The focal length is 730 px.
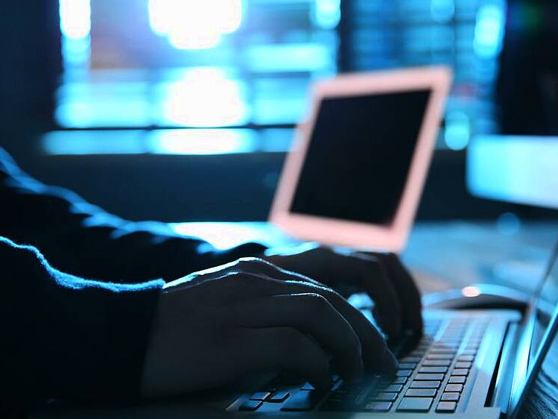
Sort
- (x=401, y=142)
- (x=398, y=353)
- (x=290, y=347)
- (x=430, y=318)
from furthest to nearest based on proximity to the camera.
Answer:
(x=401, y=142) > (x=430, y=318) > (x=398, y=353) > (x=290, y=347)

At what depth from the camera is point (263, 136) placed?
3.13 metres

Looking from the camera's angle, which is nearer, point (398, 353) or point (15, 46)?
point (398, 353)

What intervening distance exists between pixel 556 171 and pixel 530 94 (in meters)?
0.34

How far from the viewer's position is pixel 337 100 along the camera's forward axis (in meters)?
1.57

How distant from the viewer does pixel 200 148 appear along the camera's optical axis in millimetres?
2990

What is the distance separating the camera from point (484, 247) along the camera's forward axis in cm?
147

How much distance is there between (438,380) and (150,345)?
0.61 feet

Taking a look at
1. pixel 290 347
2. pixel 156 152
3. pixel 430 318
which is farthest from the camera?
pixel 156 152

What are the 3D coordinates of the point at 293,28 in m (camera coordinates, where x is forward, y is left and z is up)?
(3.17, -0.06, 0.79)

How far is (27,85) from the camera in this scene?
3.11 metres

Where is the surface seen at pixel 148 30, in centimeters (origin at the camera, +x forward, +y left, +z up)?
(318, 57, 78)

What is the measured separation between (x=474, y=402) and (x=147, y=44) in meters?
2.97

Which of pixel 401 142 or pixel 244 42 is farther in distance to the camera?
pixel 244 42

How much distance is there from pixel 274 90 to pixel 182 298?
2.81 m

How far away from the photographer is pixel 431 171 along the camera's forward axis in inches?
115

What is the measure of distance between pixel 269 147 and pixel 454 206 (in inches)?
31.1

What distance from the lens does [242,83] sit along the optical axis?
317 cm

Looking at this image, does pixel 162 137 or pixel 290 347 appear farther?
pixel 162 137

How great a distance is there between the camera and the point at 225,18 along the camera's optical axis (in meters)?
3.17

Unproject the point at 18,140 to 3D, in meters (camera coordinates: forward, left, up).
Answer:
(3.07, 1.09, 0.29)

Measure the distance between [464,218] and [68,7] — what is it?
190 cm

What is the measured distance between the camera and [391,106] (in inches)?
55.0
